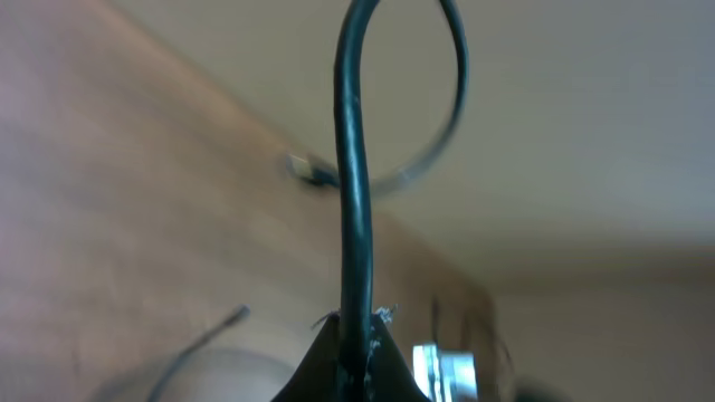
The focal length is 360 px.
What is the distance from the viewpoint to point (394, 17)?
1.332ft

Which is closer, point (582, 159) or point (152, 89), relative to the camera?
point (152, 89)

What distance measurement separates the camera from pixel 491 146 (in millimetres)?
557

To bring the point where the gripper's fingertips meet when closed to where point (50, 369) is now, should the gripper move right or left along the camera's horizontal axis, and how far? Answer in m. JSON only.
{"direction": "left", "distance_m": 0.280}

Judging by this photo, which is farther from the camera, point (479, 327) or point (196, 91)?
point (479, 327)

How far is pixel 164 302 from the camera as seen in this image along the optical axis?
0.413m

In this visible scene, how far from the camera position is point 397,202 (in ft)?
2.393

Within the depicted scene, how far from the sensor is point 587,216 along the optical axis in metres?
0.667

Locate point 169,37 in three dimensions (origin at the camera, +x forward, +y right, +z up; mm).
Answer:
(474, -249, 217)

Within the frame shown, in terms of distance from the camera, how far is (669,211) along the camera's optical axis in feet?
2.036

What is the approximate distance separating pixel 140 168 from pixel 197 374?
25.3 centimetres

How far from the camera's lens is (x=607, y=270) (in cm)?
83.1

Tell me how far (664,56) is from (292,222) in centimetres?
51.8

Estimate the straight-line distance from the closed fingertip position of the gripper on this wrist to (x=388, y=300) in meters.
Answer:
0.638

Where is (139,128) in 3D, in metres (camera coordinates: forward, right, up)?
(0.441, -0.269, 0.090)

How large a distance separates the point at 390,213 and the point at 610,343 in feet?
2.004

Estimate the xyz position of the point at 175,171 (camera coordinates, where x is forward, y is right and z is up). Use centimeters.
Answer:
(46.1, -23.3, 3.9)

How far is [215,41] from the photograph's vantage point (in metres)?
0.470

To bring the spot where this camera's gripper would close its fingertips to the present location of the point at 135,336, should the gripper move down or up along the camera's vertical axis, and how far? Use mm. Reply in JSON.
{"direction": "down", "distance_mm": 110}

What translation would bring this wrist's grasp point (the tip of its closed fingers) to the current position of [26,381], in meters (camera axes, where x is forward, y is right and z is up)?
(0.220, -0.290, -0.123)

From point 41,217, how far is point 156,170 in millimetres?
124

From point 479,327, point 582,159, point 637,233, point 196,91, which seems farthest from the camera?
point 479,327

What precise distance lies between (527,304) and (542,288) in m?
0.071

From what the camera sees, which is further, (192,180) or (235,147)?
(235,147)

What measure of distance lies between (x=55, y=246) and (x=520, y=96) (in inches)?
21.73

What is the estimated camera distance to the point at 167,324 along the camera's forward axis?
408mm

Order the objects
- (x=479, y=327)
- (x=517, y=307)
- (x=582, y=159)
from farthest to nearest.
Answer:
(x=517, y=307), (x=479, y=327), (x=582, y=159)
